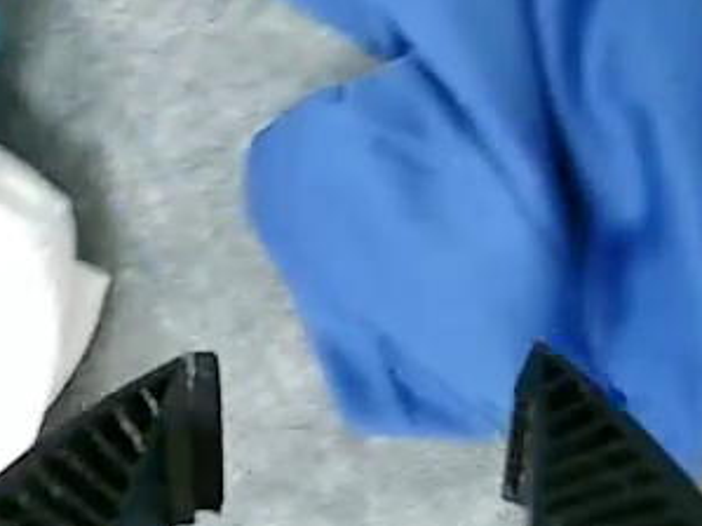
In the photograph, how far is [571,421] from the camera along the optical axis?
120 mm

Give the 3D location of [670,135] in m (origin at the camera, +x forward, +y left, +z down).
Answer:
(0.259, -0.075, -0.031)

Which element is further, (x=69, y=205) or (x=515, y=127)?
(x=69, y=205)

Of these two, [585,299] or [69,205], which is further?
[69,205]

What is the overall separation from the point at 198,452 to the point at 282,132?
7.11 inches

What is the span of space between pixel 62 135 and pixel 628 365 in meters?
0.182

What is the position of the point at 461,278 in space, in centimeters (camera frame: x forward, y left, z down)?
(28.1, -2.9, 0.4)

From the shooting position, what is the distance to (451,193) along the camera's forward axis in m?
0.282

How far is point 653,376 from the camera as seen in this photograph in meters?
0.266

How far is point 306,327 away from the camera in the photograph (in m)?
0.299

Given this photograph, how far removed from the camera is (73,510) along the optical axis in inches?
4.03

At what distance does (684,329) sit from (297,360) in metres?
0.113

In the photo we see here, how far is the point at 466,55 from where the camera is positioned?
0.272 m

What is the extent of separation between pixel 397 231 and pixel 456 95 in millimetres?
39

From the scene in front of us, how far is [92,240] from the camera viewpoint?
0.332 metres

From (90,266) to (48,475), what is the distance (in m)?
0.232

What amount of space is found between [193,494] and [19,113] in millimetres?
240

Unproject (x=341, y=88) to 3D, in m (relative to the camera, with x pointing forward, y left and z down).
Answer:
(0.288, 0.002, -0.047)

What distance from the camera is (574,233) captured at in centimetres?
27.8

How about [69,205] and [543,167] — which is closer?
[543,167]

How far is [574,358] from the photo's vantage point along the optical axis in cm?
27.6
